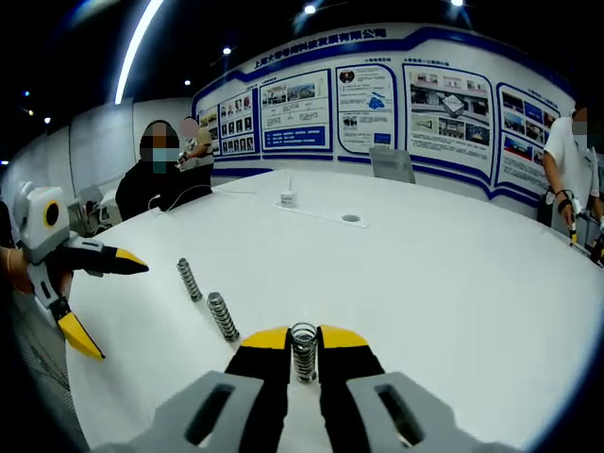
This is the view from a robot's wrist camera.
the point at (375, 138) vs the spring @ (304, 352), which is further away
Answer: The point at (375, 138).
Is distance camera to the point at (375, 247) smaller than 40 centimetres? Return a boolean.
Answer: True
How far from the camera would you say the point at (315, 121) is? (Unit: centimeters) Round it.
Answer: Around 215 centimetres.
